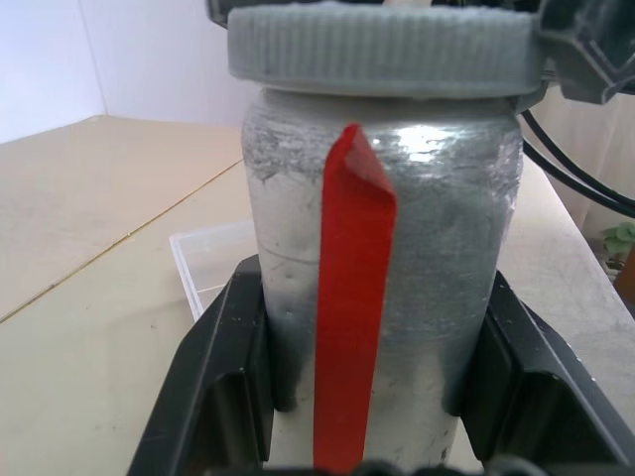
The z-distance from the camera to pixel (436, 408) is 0.069 meters.
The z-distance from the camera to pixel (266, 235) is 0.062 meters.
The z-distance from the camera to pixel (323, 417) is 0.064 meters.
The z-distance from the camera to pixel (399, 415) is 0.067 meters.
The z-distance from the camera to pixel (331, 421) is 0.064 meters.
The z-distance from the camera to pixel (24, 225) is 0.369 meters.
